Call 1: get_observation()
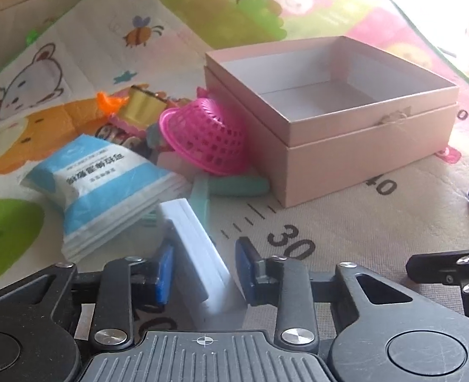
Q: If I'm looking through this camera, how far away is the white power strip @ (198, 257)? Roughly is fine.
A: 13 cm
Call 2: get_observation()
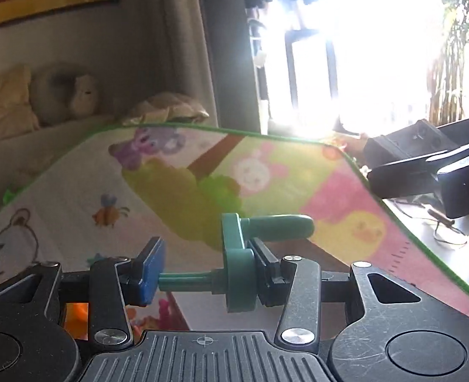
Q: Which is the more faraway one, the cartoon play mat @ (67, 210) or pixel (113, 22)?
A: pixel (113, 22)
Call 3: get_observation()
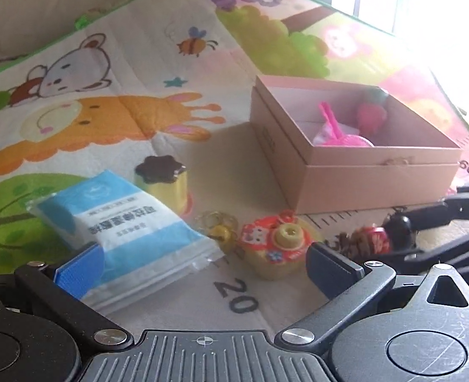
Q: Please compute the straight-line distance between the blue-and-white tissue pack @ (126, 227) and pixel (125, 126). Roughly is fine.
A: 24 cm
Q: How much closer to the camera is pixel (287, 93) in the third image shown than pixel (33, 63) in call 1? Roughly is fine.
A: 16 cm
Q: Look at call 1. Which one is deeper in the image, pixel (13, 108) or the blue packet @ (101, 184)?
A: pixel (13, 108)
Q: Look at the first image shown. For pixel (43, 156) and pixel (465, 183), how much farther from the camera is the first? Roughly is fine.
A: 7 cm
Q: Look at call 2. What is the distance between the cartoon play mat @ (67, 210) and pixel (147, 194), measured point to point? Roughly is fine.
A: 20 cm
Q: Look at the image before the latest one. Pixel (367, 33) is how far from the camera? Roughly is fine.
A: 198 cm
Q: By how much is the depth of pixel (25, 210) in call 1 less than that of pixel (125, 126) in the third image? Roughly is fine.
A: 15 cm
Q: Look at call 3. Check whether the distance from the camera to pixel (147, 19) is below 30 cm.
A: nope
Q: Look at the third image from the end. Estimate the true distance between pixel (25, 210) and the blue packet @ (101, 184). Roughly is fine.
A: 10 cm
